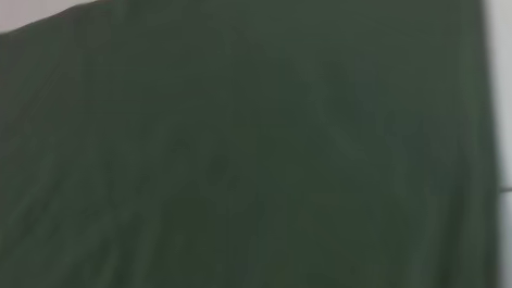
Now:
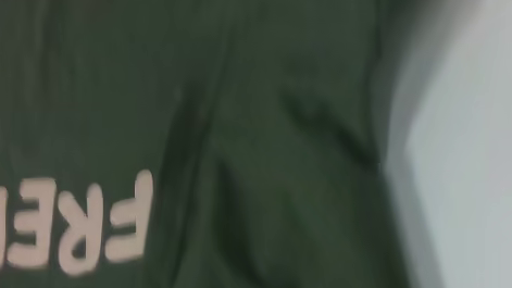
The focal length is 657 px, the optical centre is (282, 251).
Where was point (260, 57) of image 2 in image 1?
out of view
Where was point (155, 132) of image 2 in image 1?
out of view
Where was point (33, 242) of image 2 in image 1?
out of view
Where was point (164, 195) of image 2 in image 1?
out of view
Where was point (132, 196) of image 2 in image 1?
out of view
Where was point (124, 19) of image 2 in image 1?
out of view
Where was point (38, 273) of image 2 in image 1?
out of view
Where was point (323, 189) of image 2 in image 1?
out of view
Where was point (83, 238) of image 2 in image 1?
out of view
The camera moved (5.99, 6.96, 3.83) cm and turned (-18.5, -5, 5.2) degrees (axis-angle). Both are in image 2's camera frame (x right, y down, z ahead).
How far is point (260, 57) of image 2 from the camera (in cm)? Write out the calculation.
Same point in image 1: out of view, so can't triangulate
Depth by eye ≈ 32.1 cm
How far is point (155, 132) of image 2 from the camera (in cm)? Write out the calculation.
Same point in image 1: out of view, so can't triangulate
Depth by eye ≈ 35.6 cm
